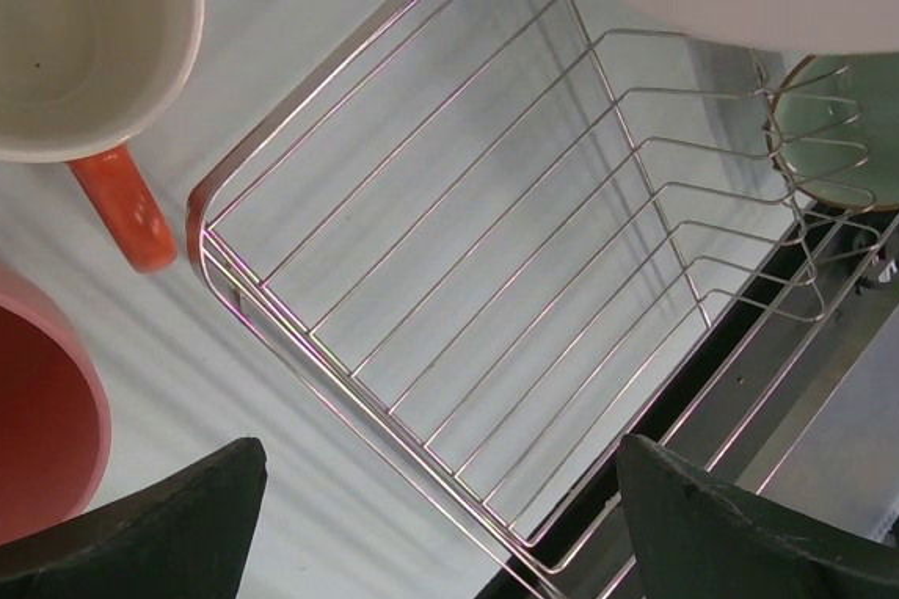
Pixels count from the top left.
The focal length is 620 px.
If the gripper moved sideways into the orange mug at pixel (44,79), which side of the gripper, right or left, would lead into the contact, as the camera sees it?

Left.

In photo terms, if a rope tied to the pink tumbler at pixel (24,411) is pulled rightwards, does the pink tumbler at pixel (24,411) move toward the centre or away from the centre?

Toward the centre.

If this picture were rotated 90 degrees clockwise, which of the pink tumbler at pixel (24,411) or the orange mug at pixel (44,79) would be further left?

The pink tumbler.

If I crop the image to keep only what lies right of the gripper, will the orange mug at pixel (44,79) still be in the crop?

No.

